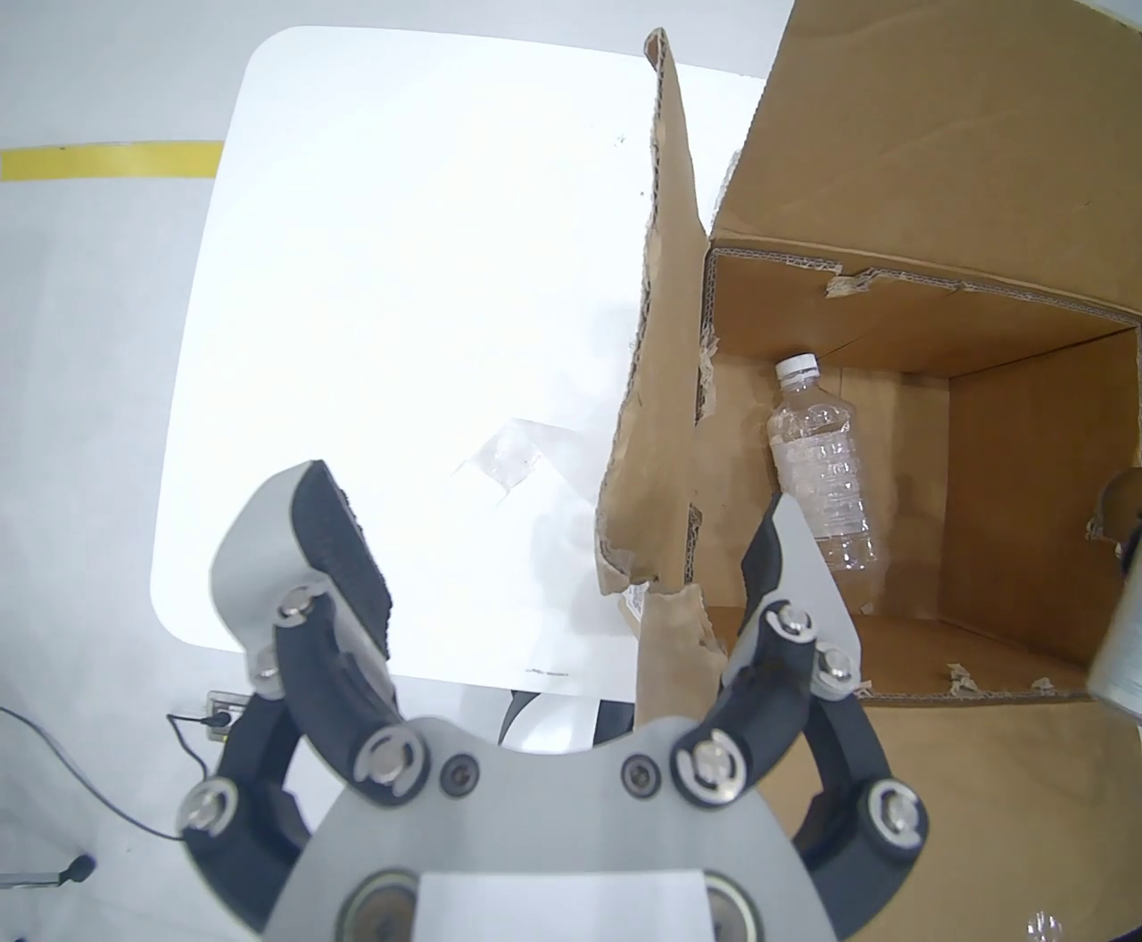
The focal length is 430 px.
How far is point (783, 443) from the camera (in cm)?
34.3
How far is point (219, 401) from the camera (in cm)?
36.6
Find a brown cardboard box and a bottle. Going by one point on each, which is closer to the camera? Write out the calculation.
Brown cardboard box: pixel (930, 217), depth ≈ 18.0 cm
Bottle: pixel (810, 426), depth ≈ 33.3 cm
Compare the depths: 18.0 < 33.3
Closer: brown cardboard box
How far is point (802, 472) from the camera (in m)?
0.337
